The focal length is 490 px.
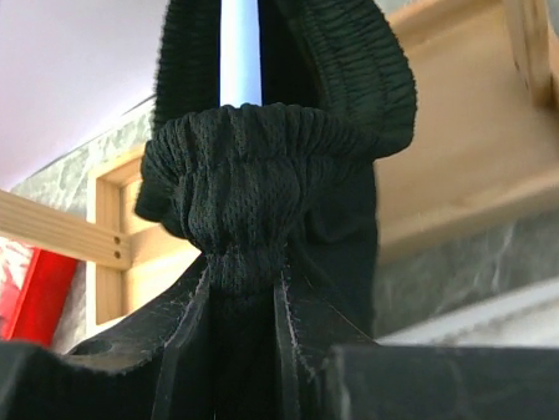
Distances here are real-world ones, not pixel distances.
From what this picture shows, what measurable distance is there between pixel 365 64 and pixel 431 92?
35.8 centimetres

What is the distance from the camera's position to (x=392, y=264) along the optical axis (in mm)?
479

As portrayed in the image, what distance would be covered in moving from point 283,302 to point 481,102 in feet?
1.451

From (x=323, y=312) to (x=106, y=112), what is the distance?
75.2 cm

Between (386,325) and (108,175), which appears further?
(108,175)

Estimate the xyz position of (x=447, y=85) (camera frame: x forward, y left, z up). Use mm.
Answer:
(498, -171, 127)

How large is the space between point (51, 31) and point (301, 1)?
0.537 meters

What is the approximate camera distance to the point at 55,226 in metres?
0.556

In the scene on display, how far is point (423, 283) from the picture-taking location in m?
0.459

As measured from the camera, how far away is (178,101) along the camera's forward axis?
19.1 cm

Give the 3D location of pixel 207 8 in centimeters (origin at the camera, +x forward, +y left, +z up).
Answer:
(19.5, 2.9, 8.2)

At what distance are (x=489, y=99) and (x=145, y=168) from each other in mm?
430

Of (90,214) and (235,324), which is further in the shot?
(90,214)

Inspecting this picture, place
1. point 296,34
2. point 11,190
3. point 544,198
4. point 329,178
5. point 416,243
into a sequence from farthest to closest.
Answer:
point 11,190
point 416,243
point 544,198
point 296,34
point 329,178

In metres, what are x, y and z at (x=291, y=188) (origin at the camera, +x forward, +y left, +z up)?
(0.118, -0.003, 0.005)

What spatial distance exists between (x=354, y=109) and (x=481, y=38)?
15.45 inches

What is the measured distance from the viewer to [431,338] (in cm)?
36.3

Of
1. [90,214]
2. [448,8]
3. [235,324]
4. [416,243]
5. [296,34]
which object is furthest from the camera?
[90,214]

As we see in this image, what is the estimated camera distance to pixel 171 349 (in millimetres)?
72

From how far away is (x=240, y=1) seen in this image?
0.151 meters

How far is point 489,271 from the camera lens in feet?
1.423

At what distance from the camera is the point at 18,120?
73.8 cm
